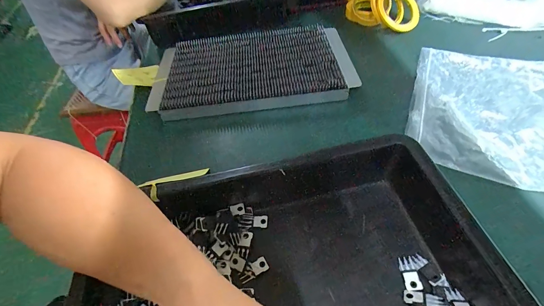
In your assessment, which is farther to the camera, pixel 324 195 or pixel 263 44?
pixel 263 44

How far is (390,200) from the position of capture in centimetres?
33.2

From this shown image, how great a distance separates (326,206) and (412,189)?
10.2cm

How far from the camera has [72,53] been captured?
0.838 m

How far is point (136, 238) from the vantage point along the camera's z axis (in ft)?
0.725

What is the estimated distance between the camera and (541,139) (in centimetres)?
39.3

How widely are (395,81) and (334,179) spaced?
29.2 centimetres

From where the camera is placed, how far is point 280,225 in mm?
340

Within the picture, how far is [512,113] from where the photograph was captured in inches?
17.20

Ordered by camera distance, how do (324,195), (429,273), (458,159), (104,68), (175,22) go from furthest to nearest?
(104,68) → (175,22) → (458,159) → (324,195) → (429,273)

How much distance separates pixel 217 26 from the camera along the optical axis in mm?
780

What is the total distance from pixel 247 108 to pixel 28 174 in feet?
1.050

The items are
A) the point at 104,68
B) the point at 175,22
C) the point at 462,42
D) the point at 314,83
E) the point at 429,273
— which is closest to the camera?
the point at 429,273

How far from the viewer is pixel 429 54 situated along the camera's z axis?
1.791 ft

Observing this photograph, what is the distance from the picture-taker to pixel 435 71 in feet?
1.698

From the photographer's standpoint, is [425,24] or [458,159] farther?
[425,24]

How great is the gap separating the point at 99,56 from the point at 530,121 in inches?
41.22

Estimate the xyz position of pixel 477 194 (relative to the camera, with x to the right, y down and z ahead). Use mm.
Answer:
(262, 53, 350)

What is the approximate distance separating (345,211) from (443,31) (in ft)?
1.859

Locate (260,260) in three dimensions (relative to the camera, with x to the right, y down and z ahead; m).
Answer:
(-0.013, 0.122, 0.312)

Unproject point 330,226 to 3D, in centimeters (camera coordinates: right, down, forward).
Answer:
(7.2, 9.0, 33.6)

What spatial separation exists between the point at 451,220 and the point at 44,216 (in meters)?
0.398

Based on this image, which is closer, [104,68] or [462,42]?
[462,42]
